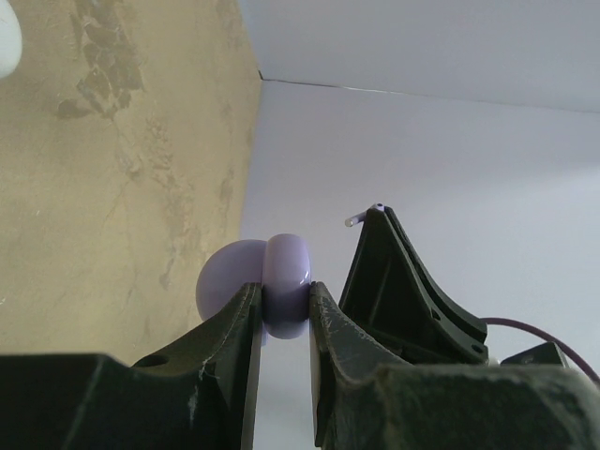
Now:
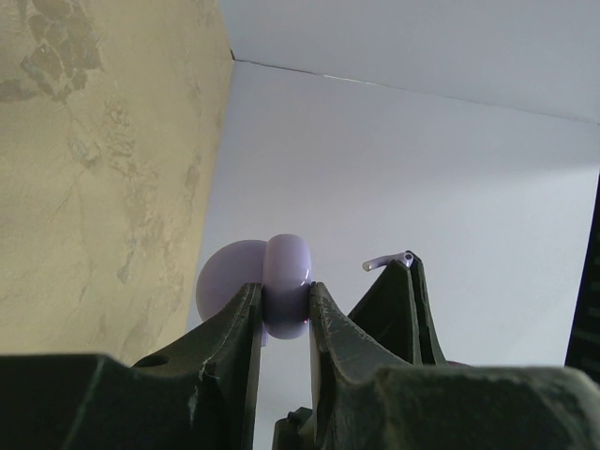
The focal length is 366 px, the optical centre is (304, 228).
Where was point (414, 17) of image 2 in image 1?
[435, 23]
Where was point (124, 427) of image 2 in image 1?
on the gripper
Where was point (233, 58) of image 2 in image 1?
[261, 78]
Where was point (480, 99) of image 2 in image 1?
[509, 100]
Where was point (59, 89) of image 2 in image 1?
[108, 107]
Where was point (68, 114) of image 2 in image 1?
[115, 130]
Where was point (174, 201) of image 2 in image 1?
[210, 213]
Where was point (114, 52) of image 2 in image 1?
[154, 73]
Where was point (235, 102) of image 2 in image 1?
[264, 119]
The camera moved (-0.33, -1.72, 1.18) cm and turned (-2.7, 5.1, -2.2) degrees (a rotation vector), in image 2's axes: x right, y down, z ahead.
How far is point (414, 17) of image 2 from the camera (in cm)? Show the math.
Match in image 1: (435, 23)
Lens distortion: small
Corrected for the turn = (435, 23) rotated by (2.7, -5.1, 2.2) degrees = (410, 11)
Disparity in y = 11 − 17 = -6 px, too small to triangulate
Estimated depth ≈ 63.0 cm
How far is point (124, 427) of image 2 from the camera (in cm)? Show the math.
Match in image 1: it moves with the camera, so can't triangulate
Estimated depth ≈ 3.7 cm
